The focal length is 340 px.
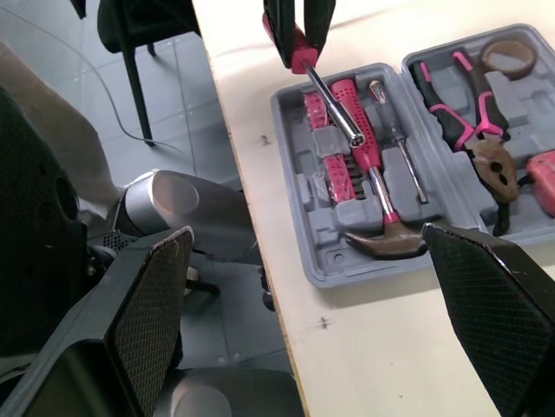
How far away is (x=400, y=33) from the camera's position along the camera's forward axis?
0.360 m

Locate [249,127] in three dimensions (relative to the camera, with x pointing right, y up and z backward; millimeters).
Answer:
(-31, 81, -352)

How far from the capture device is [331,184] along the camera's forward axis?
0.282 m

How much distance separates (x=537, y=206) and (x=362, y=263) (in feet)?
0.435

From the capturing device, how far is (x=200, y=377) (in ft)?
1.083

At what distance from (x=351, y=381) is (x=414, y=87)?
0.819ft

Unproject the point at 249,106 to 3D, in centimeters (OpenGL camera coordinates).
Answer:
(-3.2, 10.7, -36.5)

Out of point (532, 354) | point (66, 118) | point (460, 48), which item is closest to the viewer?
point (532, 354)

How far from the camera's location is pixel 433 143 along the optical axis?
0.277 metres

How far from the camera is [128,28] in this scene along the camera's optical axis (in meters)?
1.017

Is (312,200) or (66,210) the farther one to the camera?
(312,200)

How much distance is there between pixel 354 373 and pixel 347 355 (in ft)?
0.041

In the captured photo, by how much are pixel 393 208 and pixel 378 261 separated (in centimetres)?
4.3

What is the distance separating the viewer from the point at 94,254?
28.5cm

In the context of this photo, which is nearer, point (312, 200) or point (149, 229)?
point (312, 200)

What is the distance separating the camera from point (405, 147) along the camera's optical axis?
0.936ft

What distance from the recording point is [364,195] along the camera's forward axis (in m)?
0.279

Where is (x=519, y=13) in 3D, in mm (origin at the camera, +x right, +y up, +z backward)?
(237, 190, -335)

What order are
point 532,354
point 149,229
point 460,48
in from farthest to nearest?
point 149,229
point 460,48
point 532,354

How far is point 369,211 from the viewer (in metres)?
0.264

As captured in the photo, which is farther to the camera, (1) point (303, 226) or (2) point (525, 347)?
(1) point (303, 226)

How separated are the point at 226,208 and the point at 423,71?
0.903ft

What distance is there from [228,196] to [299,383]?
10.85 inches
